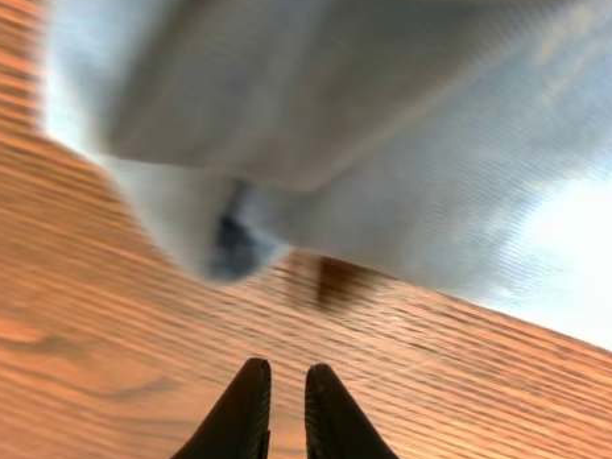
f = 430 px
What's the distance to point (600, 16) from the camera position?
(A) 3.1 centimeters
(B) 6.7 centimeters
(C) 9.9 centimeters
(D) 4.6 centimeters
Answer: B
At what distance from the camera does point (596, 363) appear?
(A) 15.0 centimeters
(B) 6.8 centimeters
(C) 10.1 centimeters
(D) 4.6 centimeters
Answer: C
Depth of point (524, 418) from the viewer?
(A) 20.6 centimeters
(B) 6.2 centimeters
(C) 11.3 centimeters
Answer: C
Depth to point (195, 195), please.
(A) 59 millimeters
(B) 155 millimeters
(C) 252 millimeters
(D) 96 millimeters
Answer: D
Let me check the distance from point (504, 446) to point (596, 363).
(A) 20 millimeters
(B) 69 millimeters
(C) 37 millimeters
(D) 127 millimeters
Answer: C
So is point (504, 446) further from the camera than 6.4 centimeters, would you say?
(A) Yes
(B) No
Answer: A
